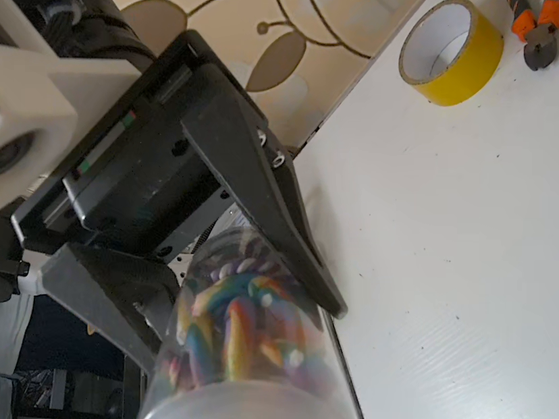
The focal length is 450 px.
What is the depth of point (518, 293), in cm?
37.8
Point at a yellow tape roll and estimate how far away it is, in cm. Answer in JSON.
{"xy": [442, 46], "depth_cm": 49.3}
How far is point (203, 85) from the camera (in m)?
0.146
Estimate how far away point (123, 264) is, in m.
0.185
